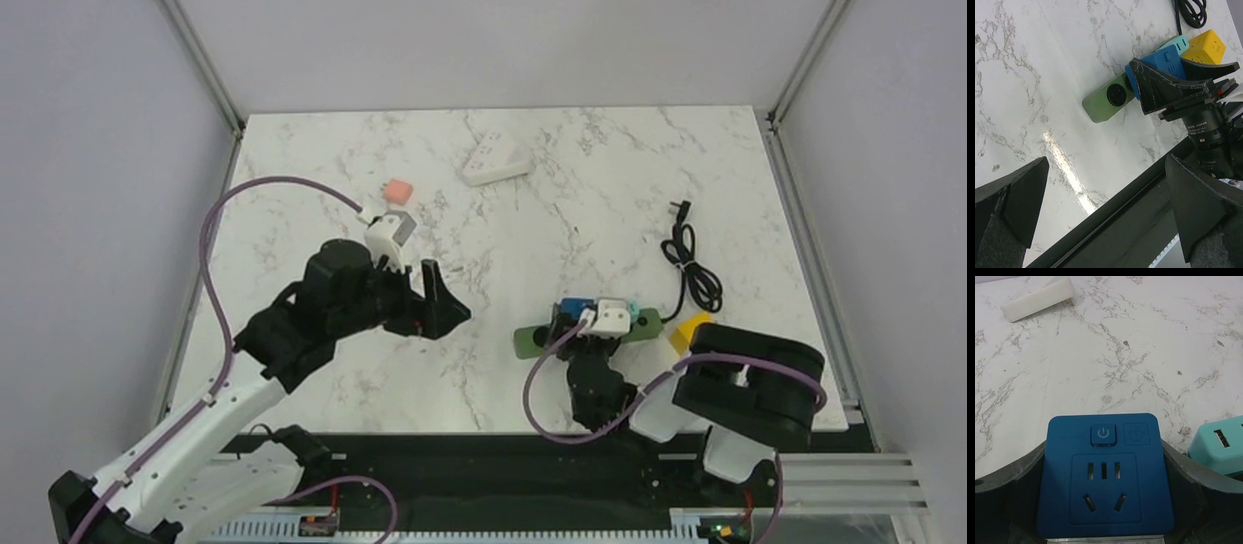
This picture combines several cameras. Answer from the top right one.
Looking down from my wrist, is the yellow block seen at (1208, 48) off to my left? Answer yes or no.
no
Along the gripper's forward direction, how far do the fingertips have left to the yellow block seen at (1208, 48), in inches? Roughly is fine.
roughly 13 inches
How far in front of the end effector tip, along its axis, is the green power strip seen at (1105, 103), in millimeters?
roughly 173 millimeters
